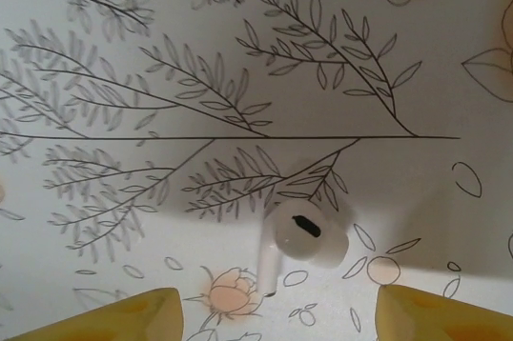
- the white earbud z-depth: 4 inches.
